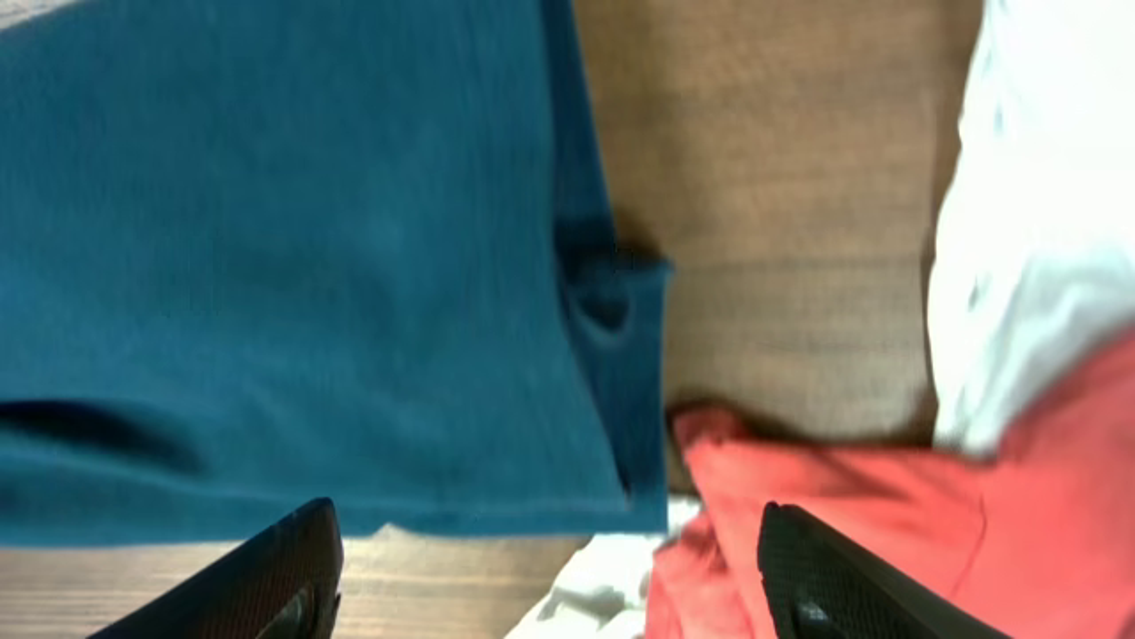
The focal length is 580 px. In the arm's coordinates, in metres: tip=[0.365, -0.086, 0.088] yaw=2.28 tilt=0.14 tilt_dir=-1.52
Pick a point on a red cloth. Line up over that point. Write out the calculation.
Red cloth: pixel (1006, 531)
Where the gripper would land: (596, 334)
Offset right in the picture: about 0.124 m
Offset up in the picture: about -0.052 m
Picture right, in the arm's axes = (cos(yaw), sin(yaw)) = (cos(2.28), sin(2.28)) = (-0.651, 0.759)
Picture up, in the arm's axes = (-sin(yaw), cos(yaw)) = (-0.759, -0.651)
Move = offset right * picture right + offset up * picture up = 0.124 * (-0.651, 0.759) + (-0.052) * (-0.759, -0.651) = (-0.041, 0.128) m
New position = tip + move = (0.365, -0.086) + (-0.041, 0.128) = (0.324, 0.042) m
Distance to move = sqrt((-0.041)^2 + 0.128^2) = 0.134 m
Lined up already (within 0.02 m)? 0.134 >= 0.02, so no
